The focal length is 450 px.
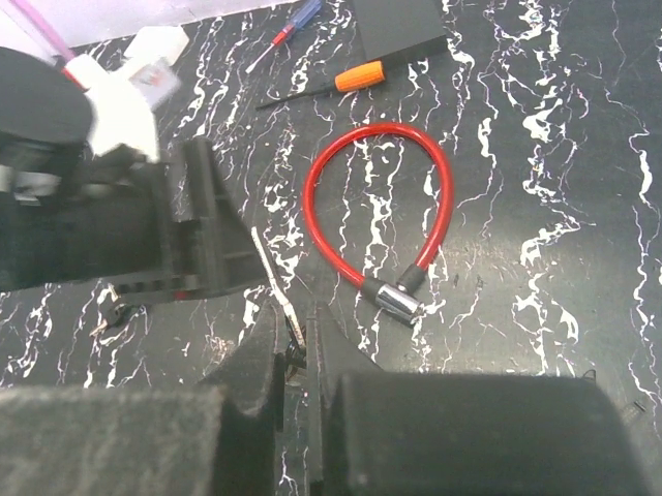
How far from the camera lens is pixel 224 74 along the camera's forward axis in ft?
2.259

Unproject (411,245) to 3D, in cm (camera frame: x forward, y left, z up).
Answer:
(47.0, -8.2, 0.2)

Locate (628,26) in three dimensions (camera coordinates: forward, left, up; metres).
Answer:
(0.512, -0.328, 0.245)

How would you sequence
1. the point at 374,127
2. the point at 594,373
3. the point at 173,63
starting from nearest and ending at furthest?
1. the point at 594,373
2. the point at 374,127
3. the point at 173,63

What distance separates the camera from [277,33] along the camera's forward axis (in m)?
0.695

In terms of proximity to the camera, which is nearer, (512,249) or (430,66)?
(512,249)

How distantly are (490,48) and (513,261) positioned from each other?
286 mm

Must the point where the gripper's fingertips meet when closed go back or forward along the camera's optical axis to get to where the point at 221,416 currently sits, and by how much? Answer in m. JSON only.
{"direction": "back", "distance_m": 0.110}

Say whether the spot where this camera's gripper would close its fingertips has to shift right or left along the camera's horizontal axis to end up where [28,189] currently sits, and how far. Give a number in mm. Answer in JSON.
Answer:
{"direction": "left", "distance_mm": 114}

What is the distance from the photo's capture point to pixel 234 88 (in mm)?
668

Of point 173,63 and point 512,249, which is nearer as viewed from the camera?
point 512,249

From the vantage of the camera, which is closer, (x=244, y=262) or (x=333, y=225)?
(x=244, y=262)

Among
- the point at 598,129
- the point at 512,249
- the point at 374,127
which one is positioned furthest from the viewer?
the point at 374,127

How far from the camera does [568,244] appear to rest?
425 mm

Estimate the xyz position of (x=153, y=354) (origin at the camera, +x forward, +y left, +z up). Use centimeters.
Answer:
(50.2, 20.4, -12.3)

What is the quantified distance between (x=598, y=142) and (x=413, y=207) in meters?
0.191

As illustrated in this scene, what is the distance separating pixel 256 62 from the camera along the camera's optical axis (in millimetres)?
659

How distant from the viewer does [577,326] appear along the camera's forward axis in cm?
39.3

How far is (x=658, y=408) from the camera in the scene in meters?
0.350

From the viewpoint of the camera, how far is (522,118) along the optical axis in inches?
19.65

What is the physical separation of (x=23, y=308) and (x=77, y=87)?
21.51 inches

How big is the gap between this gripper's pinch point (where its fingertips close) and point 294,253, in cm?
36.0

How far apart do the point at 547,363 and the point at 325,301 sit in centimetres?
21.1

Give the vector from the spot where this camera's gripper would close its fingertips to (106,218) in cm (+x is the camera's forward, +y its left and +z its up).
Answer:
(8.7, 11.1, 3.7)

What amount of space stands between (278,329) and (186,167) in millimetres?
200

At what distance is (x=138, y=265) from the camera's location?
0.258 metres

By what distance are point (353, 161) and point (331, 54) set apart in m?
0.197
